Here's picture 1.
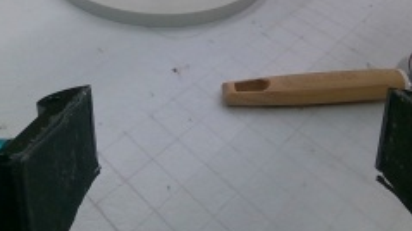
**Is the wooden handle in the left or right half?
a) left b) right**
b

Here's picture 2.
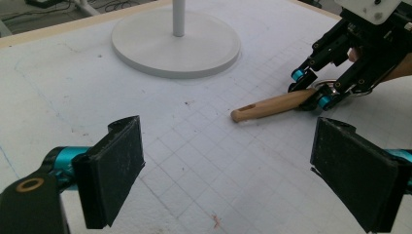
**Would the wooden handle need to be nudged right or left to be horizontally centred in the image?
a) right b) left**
b

